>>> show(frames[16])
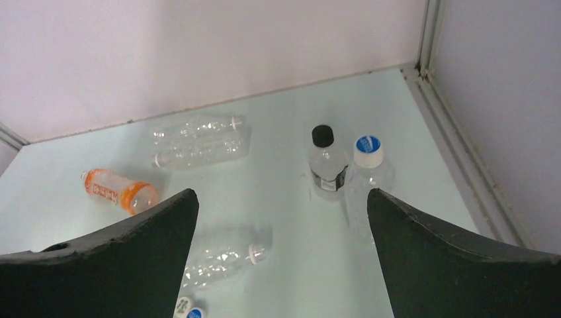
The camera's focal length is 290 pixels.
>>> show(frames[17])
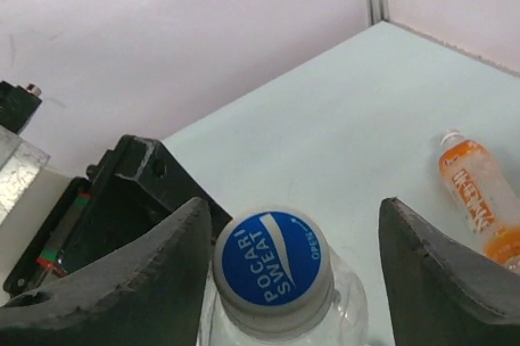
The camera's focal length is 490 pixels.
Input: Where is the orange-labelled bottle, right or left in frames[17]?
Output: right
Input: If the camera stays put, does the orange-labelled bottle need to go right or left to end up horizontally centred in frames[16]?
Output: right
